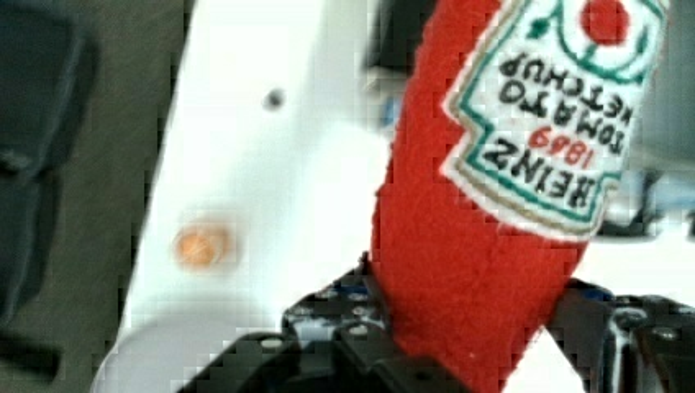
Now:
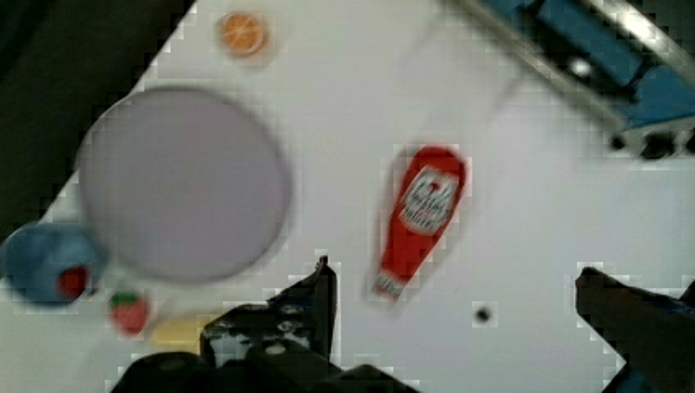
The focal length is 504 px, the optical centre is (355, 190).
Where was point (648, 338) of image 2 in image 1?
on the gripper
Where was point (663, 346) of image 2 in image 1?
on the gripper
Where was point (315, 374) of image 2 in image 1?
on the gripper
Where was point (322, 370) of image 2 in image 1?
on the gripper
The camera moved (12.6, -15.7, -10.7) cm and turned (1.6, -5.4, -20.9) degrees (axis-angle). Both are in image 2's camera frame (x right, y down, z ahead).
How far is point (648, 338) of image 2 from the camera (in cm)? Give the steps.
Match in image 1: it moves with the camera, so can't triangulate
Estimated depth ≈ 13.1 cm
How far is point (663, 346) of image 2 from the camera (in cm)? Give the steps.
Match in image 1: it moves with the camera, so can't triangulate
Estimated depth ≈ 12.5 cm
